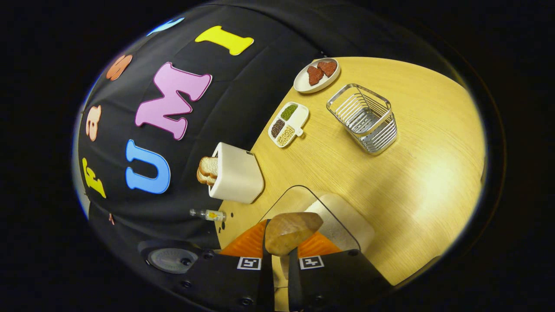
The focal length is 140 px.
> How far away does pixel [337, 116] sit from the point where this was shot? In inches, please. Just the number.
8
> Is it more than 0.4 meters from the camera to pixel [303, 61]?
yes
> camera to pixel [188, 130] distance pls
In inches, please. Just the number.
21
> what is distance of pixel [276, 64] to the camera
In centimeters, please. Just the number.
57
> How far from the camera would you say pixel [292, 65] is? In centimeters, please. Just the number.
60
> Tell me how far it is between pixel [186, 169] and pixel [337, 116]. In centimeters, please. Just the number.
72
